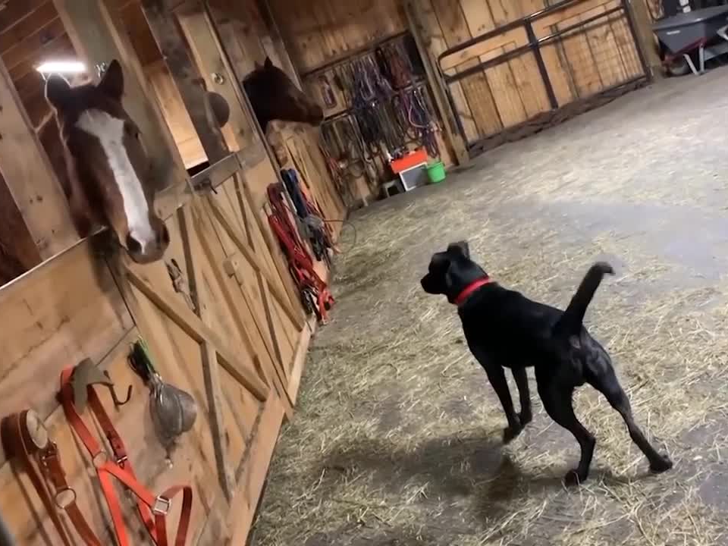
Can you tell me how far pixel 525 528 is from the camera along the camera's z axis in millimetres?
2014

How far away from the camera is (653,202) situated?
435 centimetres

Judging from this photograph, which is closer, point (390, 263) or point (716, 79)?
point (390, 263)

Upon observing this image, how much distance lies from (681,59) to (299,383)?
7.27 meters

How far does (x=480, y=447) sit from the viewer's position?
2.50 metres

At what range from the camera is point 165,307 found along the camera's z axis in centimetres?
252

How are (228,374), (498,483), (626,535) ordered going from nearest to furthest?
(626,535)
(498,483)
(228,374)

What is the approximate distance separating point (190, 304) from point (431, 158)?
20.9ft

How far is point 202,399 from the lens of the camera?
8.47 feet

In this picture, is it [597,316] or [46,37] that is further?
[46,37]

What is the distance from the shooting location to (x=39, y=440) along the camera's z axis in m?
1.47

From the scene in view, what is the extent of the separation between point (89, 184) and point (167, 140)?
3.74ft

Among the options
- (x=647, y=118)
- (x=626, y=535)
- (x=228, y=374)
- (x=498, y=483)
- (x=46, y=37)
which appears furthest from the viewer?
(x=647, y=118)

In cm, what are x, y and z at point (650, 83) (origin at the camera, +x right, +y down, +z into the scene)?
(367, -244, 891)

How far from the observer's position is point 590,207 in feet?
15.5

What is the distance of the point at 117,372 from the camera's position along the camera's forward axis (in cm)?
205

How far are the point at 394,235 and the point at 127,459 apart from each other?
15.0 feet

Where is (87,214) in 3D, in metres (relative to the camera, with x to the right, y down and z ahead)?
(-0.90, -0.19, 2.20)

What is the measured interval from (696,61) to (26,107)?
7.51m

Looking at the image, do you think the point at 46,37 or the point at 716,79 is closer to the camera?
the point at 46,37

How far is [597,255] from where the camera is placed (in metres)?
3.87

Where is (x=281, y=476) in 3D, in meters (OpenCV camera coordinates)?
(-0.35, 0.87, 2.91)

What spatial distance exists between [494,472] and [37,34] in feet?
15.7
